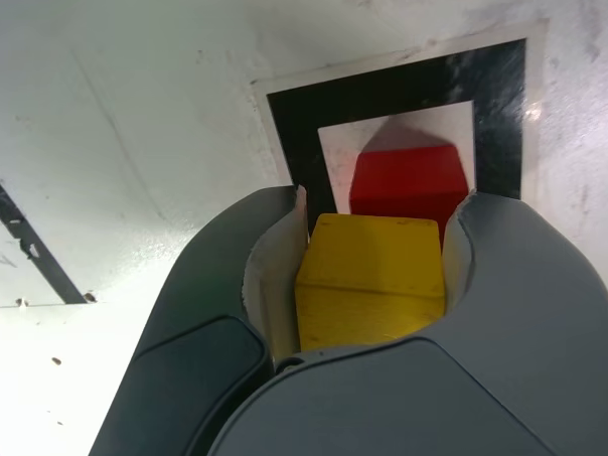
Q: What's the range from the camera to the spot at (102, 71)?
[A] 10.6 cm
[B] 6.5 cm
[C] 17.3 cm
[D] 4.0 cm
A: C
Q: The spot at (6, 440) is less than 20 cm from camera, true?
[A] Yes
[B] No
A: B
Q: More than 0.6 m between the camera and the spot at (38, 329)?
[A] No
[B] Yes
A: A
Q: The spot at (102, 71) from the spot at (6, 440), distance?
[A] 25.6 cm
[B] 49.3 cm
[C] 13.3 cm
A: B
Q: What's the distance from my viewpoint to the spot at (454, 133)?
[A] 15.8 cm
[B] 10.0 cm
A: A
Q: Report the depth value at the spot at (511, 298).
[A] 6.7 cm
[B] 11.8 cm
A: A
